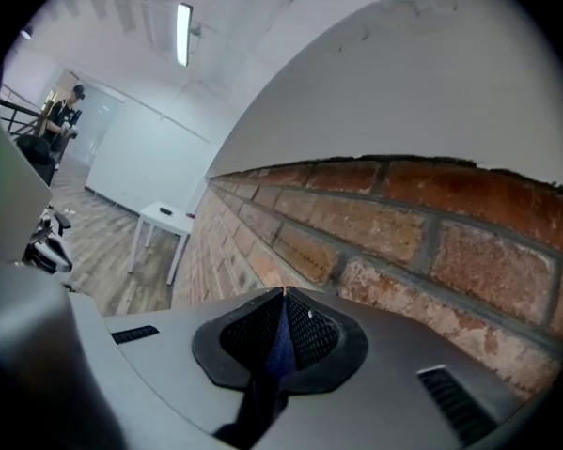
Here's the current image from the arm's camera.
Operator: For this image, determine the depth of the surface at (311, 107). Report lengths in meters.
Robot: ~0.083m
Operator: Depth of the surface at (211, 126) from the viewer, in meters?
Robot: ~2.429m
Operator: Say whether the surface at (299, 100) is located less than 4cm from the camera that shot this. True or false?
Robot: false
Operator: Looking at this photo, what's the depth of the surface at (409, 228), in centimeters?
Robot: ~9.6cm
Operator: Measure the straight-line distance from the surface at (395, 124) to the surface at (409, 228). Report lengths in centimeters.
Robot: ~8.3cm
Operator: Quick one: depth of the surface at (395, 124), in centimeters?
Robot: ~6.0cm
